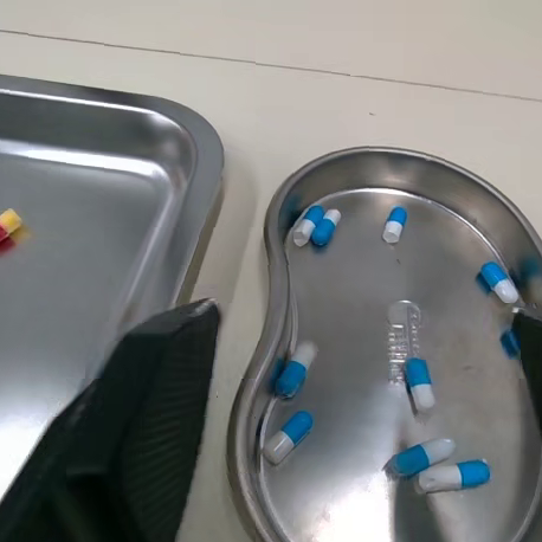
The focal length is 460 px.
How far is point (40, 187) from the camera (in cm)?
21.3
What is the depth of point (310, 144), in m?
0.241
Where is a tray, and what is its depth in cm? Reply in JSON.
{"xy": [327, 508], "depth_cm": 13.8}
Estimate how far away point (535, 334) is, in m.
0.092
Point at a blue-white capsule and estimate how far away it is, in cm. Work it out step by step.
Pixel: (292, 432)
Edges: (267, 458), (310, 415)
Size in pixels = sqrt((310 - 267)^2 + (458 - 415)^2) = 61 px
Real size: about 1.9 cm
Distance = focal length * real size / size in pixels = 460 * 1.9 / 61 = 14.3 cm
